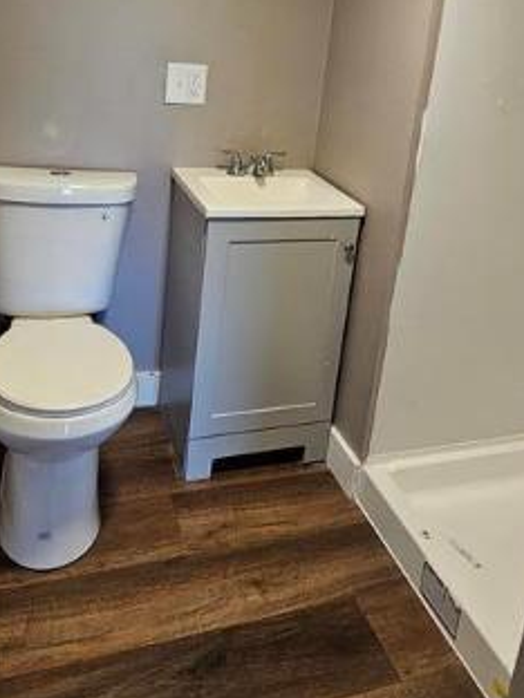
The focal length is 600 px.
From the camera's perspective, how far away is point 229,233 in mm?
1665

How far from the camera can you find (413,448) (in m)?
2.01

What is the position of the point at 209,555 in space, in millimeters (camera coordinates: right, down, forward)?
(-128, 484, 1828)

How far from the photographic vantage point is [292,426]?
2.08m

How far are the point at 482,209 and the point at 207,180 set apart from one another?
0.87 meters

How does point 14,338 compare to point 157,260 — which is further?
point 157,260

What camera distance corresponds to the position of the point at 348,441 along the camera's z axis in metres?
2.06

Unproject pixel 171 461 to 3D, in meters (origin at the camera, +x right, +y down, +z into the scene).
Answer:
(-0.28, 0.30, 2.13)

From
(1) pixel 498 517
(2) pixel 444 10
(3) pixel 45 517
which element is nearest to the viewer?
(2) pixel 444 10

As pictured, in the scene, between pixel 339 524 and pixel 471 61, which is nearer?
pixel 471 61

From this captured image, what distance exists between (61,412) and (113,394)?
0.12 m

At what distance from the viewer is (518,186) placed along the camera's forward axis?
65.4 inches

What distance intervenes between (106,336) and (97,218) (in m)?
0.34

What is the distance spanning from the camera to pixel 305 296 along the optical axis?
73.0 inches

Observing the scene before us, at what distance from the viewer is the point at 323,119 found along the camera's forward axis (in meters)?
1.98

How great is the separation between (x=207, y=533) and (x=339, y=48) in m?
1.53

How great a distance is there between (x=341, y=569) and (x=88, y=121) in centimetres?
148

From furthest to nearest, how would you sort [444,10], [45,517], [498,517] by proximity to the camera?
[498,517], [45,517], [444,10]

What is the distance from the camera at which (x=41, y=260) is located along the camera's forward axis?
1.78m

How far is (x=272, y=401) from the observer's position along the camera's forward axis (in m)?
2.01

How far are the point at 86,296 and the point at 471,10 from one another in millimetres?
1387

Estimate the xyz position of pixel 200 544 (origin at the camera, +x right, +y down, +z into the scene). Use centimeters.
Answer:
(-16, 47, 186)
